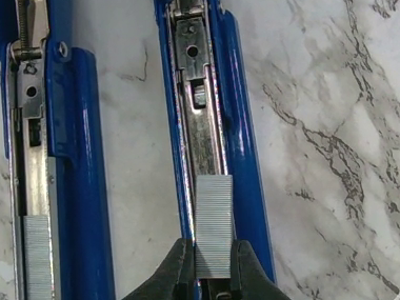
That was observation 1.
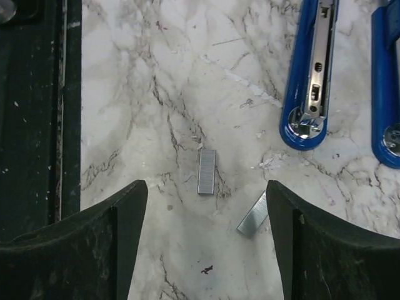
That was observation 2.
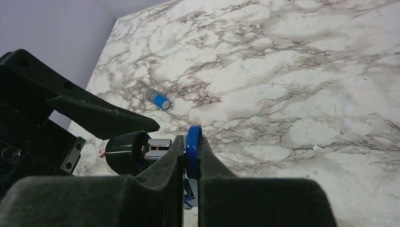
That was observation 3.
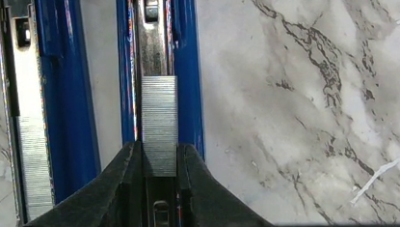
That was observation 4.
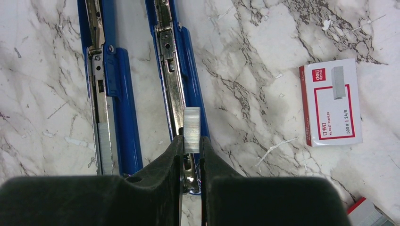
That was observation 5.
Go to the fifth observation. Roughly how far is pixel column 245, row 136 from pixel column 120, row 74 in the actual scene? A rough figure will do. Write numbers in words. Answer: thirteen centimetres
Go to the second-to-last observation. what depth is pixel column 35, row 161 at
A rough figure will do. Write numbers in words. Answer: sixteen centimetres
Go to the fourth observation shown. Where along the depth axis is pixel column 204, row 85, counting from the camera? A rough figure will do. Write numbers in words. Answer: eighteen centimetres
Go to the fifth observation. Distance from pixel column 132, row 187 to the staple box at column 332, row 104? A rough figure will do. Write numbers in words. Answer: seventeen centimetres
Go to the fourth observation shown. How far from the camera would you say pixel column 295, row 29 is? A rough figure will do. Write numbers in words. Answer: eighteen centimetres
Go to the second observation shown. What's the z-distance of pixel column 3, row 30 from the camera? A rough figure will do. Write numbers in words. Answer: twenty-seven centimetres
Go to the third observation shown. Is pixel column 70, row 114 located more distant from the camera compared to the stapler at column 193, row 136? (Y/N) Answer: Y
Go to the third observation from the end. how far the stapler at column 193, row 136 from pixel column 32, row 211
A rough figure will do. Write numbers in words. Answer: ten centimetres
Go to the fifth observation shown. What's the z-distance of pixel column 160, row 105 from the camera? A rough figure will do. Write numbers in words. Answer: twenty centimetres
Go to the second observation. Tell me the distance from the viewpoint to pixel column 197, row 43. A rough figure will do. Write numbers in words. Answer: twenty-five centimetres
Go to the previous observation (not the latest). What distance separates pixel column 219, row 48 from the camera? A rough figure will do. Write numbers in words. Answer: eighteen centimetres
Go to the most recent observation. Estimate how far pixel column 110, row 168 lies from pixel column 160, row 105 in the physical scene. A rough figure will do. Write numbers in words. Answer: seven centimetres
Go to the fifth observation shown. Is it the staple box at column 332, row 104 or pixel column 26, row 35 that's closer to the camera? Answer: the staple box at column 332, row 104
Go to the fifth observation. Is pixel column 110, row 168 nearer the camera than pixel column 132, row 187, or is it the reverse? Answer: pixel column 132, row 187
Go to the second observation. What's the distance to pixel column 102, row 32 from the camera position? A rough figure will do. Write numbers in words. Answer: twenty-six centimetres
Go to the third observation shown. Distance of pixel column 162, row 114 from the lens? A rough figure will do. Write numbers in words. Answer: forty-nine centimetres
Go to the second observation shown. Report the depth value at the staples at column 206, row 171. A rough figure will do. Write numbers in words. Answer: twenty-two centimetres
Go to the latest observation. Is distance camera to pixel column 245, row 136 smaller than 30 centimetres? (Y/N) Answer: Y
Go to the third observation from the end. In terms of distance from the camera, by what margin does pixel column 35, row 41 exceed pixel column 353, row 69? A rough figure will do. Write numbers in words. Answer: thirty-one centimetres
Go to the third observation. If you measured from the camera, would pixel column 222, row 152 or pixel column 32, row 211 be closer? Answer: pixel column 32, row 211
